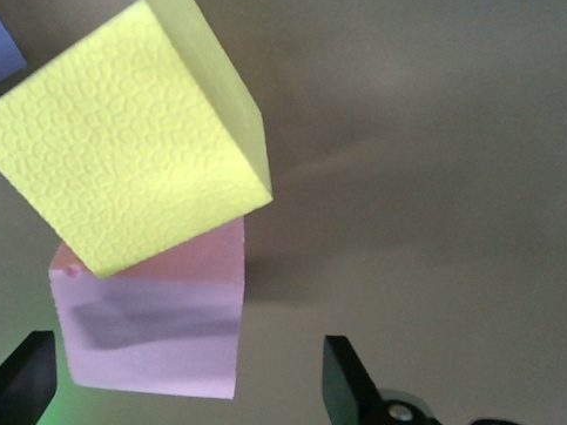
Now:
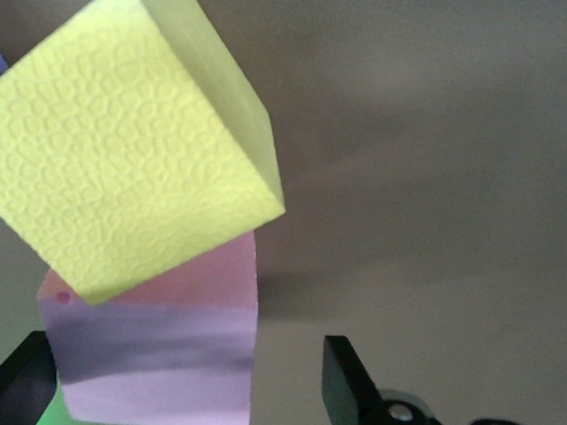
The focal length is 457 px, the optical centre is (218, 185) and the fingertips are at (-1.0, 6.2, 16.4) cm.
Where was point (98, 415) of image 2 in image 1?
[98, 380]
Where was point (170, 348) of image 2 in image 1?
[165, 320]
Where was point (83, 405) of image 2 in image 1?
[86, 371]
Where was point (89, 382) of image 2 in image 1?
[92, 349]
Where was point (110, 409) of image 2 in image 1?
[110, 375]
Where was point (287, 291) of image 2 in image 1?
[273, 273]
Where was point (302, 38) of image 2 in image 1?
[293, 46]
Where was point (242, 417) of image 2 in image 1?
[227, 385]
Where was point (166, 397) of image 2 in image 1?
[160, 365]
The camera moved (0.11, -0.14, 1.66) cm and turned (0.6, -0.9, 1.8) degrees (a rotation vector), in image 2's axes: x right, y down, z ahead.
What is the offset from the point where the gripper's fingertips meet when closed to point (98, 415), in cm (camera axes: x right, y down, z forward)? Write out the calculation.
Same point in image 1: (98, 380)
Lens distortion: small
With the camera's turn undone = (98, 380) rotated by (-0.6, 0.9, -1.8) degrees = (111, 388)
Shift in y = 388 − 415 = -27 px
Pixels from centre = 388 − 185 = 203 px
Depth = (focal length × move down − pixels from centre × move ahead) ÷ shift = (457 × (-0.14) − 203 × 1.66) ÷ (-27) = (-63.98 − 336.98) ÷ (-27) = -400.96 ÷ (-27) = 14.9 cm
Right of the camera = (x − centre x) × depth ÷ focal length = (98 − 218) × 14.9 ÷ 457 = -3.9 cm
Down from the camera = (y − centre y) × depth ÷ focal length = (415 − 185) × 14.9 ÷ 457 = 7.5 cm
From the fingertips = (right, down, depth) − fingertips = (-3.9, 7.5, 14.9) − (-1.0, 6.2, 16.4) = (-2.9, 1.3, -1.5) cm
Would the fingertips close on that exact spot? maybe
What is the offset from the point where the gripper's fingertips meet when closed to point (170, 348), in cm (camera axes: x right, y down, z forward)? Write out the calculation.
Same point in image 1: (165, 320)
Lens distortion: small
With the camera's turn undone = (165, 320) rotated by (-0.6, 0.9, -1.8) degrees = (176, 326)
Shift in y = 326 − 348 = -22 px
Pixels from centre = 326 − 185 = 141 px
Depth = (focal length × move down − pixels from centre × move ahead) ÷ shift = (457 × (-0.14) − 141 × 1.66) ÷ (-22) = (-63.98 − 234.06) ÷ (-22) = -298.04 ÷ (-22) = 13.5 cm
Right of the camera = (x − centre x) × depth ÷ focal length = (170 − 218) × 13.5 ÷ 457 = -1.4 cm
Down from the camera = (y − centre y) × depth ÷ focal length = (348 − 185) × 13.5 ÷ 457 = 4.8 cm
From the fingertips = (right, down, depth) − fingertips = (-1.4, 4.8, 13.5) − (-1.0, 6.2, 16.4) = (-0.4, -1.4, -2.9) cm
Would the fingertips close on that exact spot? maybe
